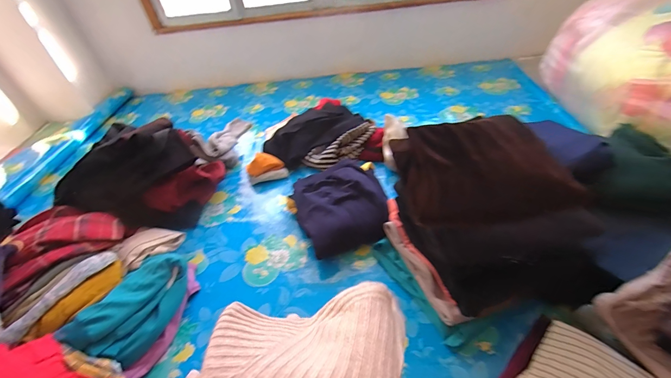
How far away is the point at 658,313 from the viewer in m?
0.46

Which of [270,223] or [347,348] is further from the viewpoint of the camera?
[270,223]

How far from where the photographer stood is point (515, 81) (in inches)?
57.28

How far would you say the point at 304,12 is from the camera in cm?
154.0

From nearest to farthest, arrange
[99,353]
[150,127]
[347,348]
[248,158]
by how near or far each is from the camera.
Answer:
[347,348] < [99,353] < [150,127] < [248,158]

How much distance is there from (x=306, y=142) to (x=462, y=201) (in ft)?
2.53

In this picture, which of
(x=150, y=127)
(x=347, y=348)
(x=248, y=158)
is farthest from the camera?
(x=248, y=158)

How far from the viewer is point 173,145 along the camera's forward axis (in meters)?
1.00

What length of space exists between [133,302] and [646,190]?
127.9 cm

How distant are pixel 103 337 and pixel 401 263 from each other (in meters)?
0.71

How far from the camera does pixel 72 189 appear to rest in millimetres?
904

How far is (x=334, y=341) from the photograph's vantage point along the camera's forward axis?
0.34m

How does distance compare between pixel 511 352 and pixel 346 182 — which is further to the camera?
pixel 346 182

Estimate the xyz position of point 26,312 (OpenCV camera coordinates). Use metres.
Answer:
(-0.667, 0.266, 0.656)

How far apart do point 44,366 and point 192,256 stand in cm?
41.4

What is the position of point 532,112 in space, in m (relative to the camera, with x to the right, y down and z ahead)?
(0.843, -0.327, 1.302)

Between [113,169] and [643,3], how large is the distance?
1731 millimetres

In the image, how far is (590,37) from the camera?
106.3 cm

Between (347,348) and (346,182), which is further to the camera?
(346,182)

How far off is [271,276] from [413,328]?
397 mm

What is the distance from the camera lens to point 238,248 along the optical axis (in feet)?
3.07

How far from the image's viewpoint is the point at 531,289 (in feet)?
2.35

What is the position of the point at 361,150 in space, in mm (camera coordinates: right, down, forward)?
(101, -147, 1170)
